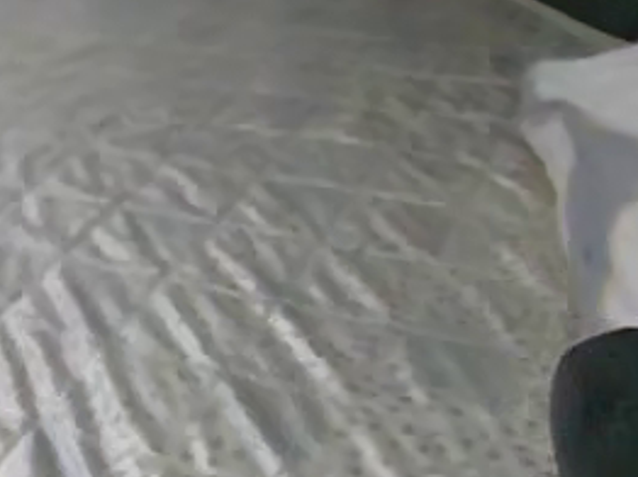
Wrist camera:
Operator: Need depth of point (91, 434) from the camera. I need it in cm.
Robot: 63.9 centimetres or so.
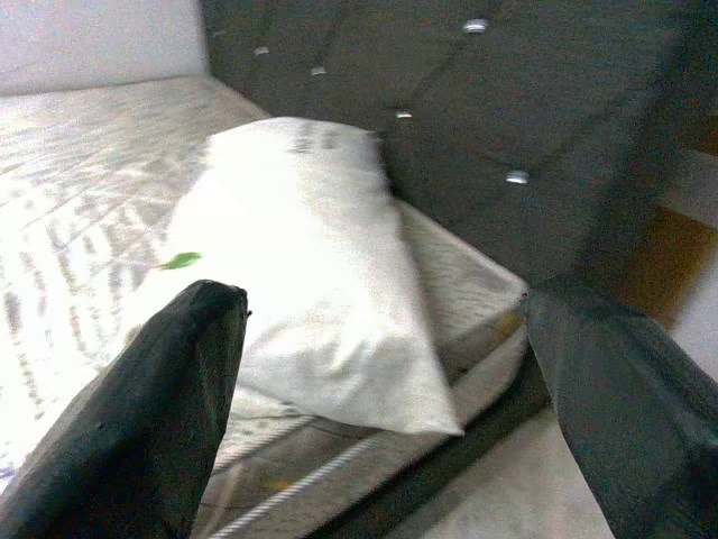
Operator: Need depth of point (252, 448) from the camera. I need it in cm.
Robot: 48.3 centimetres or so.
